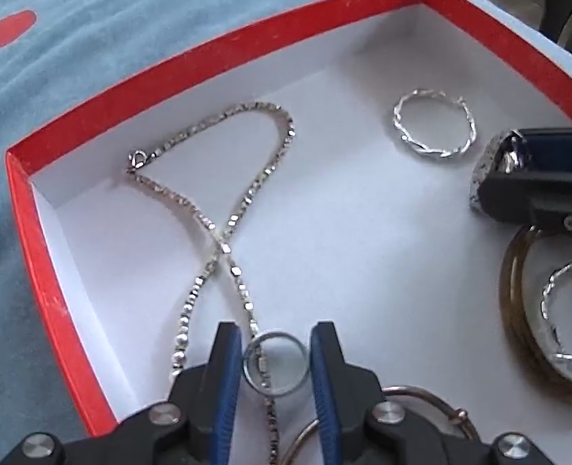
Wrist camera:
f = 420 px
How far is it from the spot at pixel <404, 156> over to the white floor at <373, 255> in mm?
47 millimeters
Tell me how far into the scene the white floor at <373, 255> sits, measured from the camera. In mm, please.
141 millimeters
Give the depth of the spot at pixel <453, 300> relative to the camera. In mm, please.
133 millimeters
